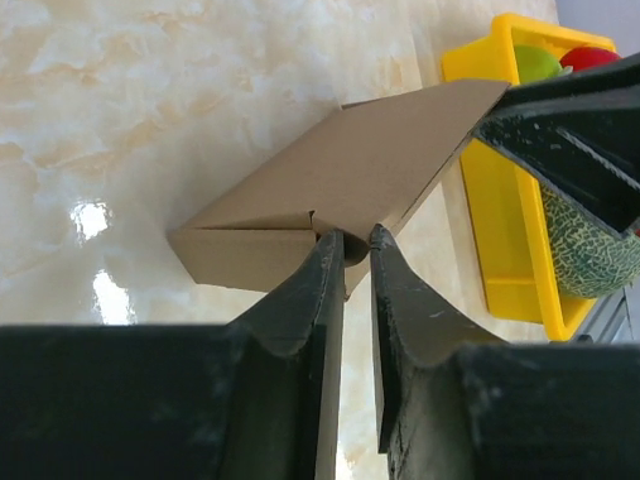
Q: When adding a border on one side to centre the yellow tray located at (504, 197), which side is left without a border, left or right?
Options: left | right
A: left
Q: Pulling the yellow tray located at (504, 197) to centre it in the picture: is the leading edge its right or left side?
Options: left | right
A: left
